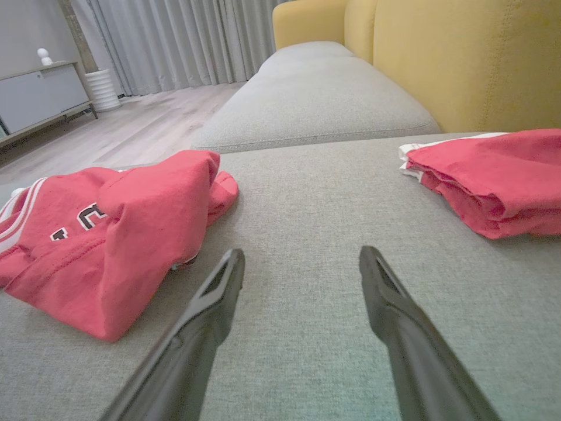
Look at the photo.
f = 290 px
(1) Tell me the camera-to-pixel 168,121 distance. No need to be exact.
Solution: 2340 millimetres
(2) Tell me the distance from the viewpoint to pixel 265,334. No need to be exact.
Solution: 165 millimetres
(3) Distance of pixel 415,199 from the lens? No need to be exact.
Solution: 256 millimetres
